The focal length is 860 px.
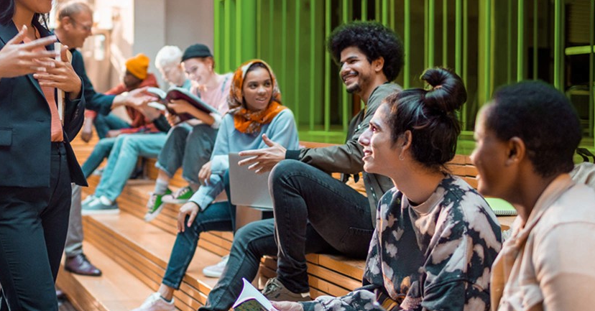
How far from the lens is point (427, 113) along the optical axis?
2.02 metres

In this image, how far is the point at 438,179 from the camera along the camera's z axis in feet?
6.45

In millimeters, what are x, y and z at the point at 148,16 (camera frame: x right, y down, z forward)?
(-1803, -1687, 10295)

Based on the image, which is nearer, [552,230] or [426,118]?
[552,230]

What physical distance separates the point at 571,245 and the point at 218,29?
251 inches

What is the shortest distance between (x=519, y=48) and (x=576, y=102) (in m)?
3.88

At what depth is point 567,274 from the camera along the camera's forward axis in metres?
1.21

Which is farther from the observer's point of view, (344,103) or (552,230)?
(344,103)

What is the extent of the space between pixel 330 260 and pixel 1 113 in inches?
58.0

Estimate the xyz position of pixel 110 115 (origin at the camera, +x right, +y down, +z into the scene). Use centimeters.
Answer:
(-179, -38, 813)

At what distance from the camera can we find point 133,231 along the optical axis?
19.1 ft

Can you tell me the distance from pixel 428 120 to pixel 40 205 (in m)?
1.01

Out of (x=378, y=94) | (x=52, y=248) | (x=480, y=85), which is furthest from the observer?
(x=480, y=85)

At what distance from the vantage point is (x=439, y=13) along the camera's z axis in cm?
820

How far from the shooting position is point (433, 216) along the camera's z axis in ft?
6.22

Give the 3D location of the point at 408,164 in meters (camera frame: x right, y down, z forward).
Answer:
(0.25, 0.02, 1.97)

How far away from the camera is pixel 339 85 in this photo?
344 inches

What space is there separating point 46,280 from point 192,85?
4.10m

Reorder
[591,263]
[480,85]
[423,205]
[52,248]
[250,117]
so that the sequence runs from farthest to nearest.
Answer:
[480,85], [250,117], [52,248], [423,205], [591,263]

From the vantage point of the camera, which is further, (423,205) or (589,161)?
(589,161)

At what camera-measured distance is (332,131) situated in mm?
6754

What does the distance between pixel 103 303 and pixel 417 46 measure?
4.74 m

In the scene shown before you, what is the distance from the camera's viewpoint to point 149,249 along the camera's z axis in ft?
16.3
